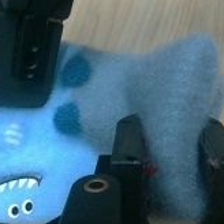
Measured point to point, pixel (142, 37) and the fuzzy light-blue monster-face glove at pixel (56, 122) are 15 cm apart.
Pixel (142, 37) is more remote from the camera than the fuzzy light-blue monster-face glove at pixel (56, 122) by 13 cm.
The camera's distance to pixel (121, 11) comes out to 26 cm.
The distance from the camera to pixel (111, 7) minus the distance to pixel (60, 161) comes out to 16 cm.
From the viewpoint of this photo, pixel (79, 136) is 11 cm away.
Pixel (179, 98) and pixel (79, 136) sit about 4 cm from each other.
